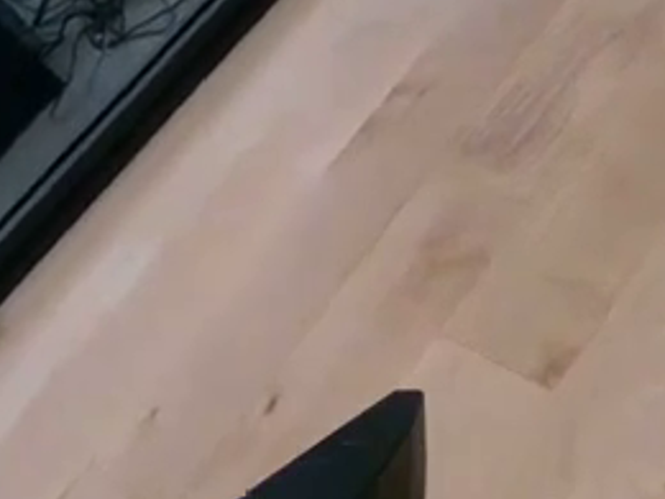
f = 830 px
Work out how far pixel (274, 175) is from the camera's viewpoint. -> roughly 36.3 centimeters
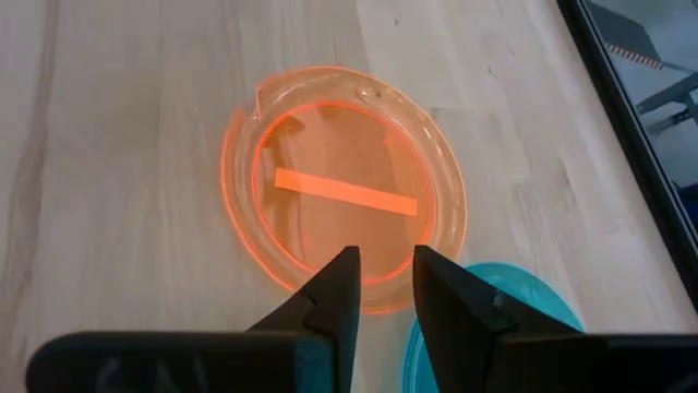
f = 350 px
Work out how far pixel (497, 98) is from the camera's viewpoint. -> roughly 32.2 centimeters
